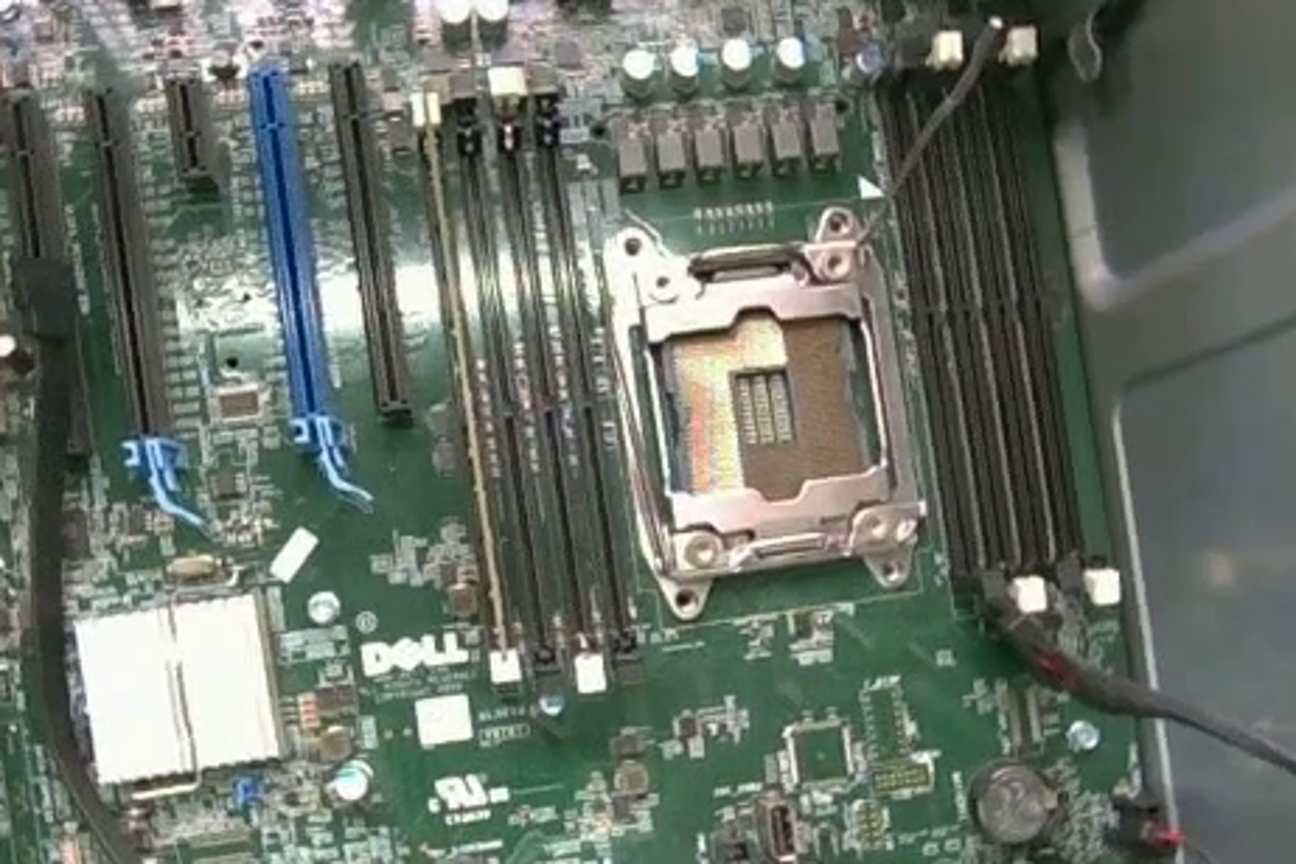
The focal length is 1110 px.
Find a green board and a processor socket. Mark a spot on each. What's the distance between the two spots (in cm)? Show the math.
Green board: pixel (831, 691), depth ≈ 29.7 cm
Processor socket: pixel (767, 447), depth ≈ 29.4 cm
Gap in the image plane ≈ 6.8 cm
Depth gap = 29.7 − 29.4 = 0.3 cm
Distance = √(gap in the image plane² + depth gap²) = √(6.8² + 0.3²) = 6.8 cm
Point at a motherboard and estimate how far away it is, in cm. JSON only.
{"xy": [551, 495], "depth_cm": 28.7}
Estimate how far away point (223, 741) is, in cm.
27.4
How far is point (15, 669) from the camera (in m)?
0.278
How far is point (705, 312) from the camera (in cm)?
29.1
